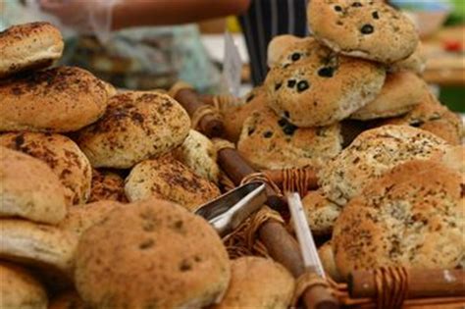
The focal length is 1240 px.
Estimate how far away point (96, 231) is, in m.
0.96
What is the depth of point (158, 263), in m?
0.93
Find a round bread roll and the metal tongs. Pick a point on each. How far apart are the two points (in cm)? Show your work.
Round bread roll: at (375, 159), depth ≈ 113.7 cm
Metal tongs: at (233, 207), depth ≈ 109.5 cm
Offset in the image plane ≈ 13.6 cm
Depth offset = 113.7 − 109.5 = 4.2 cm
Total distance = √(offset in the image plane² + depth offset²) = √(13.6² + 4.2²) = 14.2 cm
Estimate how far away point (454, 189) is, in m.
1.03
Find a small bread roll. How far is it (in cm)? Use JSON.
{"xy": [134, 129], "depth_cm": 118.6}
